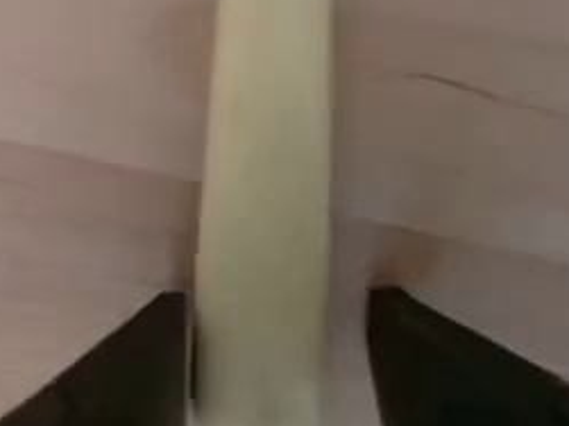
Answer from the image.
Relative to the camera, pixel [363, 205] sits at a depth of 4.1in.
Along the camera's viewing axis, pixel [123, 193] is 4.1in out.
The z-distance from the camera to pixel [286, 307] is 3.9in.
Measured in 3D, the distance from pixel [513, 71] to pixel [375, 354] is 1.7in.
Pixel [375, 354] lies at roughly 4.2in from the camera.
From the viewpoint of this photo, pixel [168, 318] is 3.7in away.
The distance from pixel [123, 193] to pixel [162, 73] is 0.7in.
